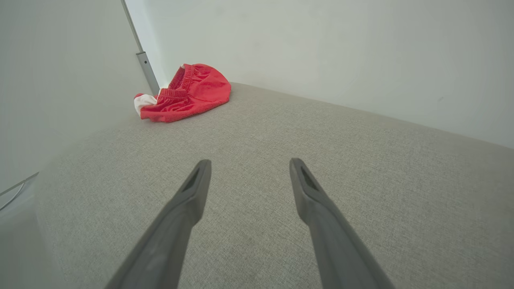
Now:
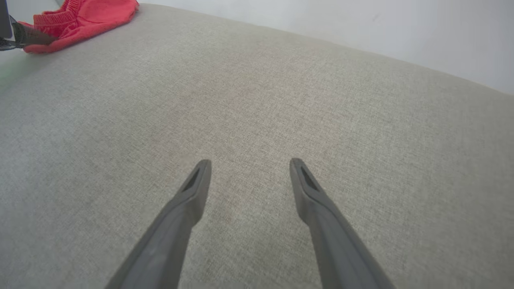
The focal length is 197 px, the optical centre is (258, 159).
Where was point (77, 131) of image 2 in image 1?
[215, 196]
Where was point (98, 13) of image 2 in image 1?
[202, 92]
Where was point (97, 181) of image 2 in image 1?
[245, 247]
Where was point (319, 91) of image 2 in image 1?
[423, 172]
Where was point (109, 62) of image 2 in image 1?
[225, 136]
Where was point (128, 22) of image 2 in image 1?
[228, 101]
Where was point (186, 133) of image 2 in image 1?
hidden
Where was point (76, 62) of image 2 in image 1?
[195, 134]
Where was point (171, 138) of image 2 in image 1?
hidden
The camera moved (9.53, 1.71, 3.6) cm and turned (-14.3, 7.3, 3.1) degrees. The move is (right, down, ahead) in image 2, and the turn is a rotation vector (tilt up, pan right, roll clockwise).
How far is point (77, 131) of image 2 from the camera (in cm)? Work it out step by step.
In image 1: (215, 196)
Lens distortion: too large to triangulate
Estimated depth ~ 18.0 cm
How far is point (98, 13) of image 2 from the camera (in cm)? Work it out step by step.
In image 1: (202, 92)
Lens distortion: too large to triangulate
Estimated depth ~ 32.5 cm
